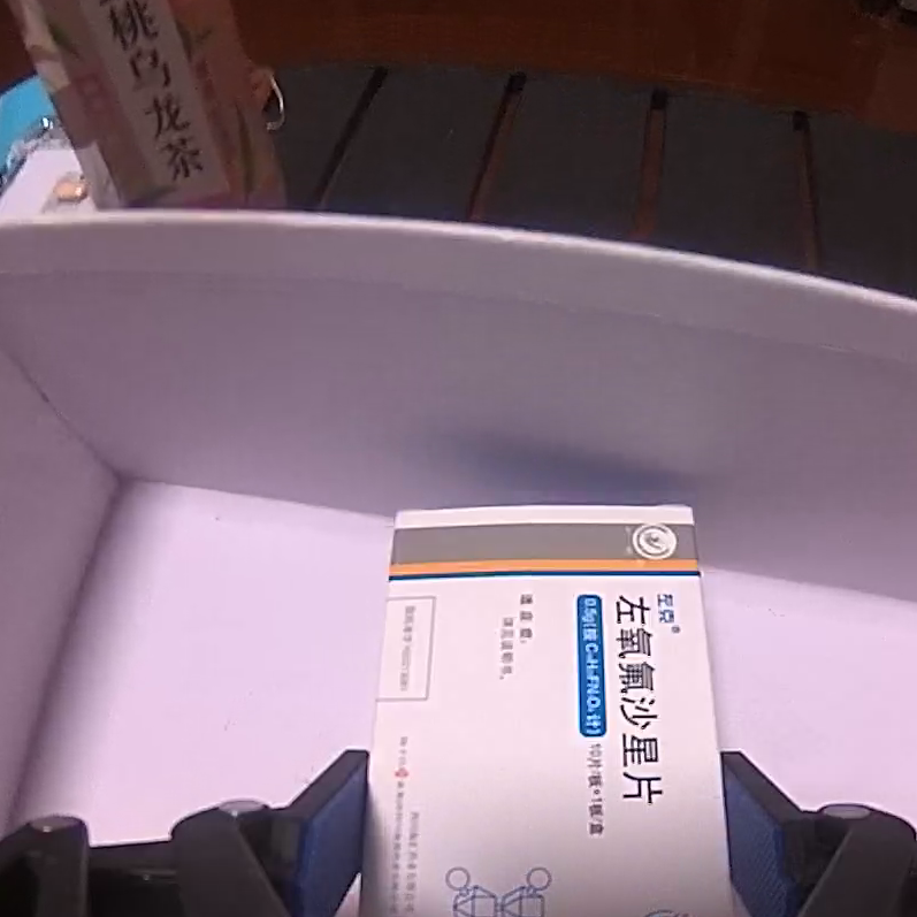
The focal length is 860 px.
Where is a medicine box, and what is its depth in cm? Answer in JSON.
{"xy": [551, 748], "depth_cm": 13.2}
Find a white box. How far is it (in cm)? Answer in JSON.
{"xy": [666, 288], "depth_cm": 12.8}
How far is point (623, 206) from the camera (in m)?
0.287
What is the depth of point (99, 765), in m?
0.200
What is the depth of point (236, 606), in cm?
21.8
